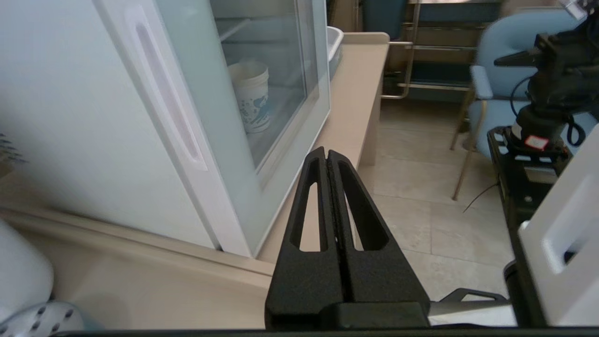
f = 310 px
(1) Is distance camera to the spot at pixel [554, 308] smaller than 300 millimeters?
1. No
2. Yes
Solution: 1. No
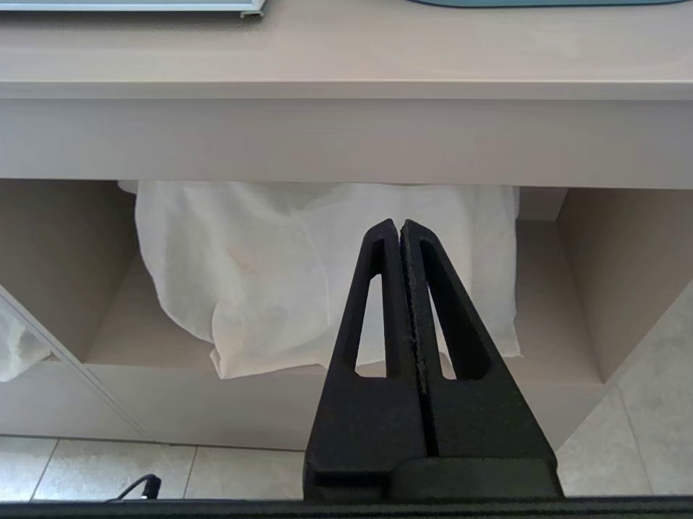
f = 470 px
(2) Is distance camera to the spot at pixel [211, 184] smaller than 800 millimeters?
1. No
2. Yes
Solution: 2. Yes
